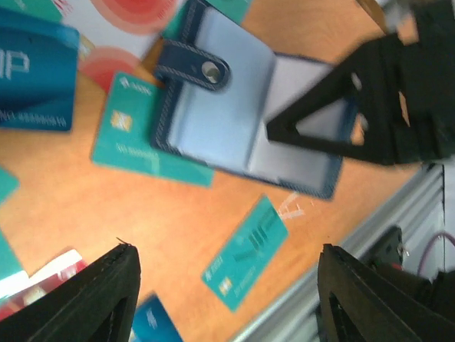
[request] What's the distance between the gripper's fingertips and the card holder at (x=226, y=81), in inches? Roughly is fine. Reply in plain English.
[reply] Distance from the fingertips to the card holder at (x=226, y=81): 4 inches.
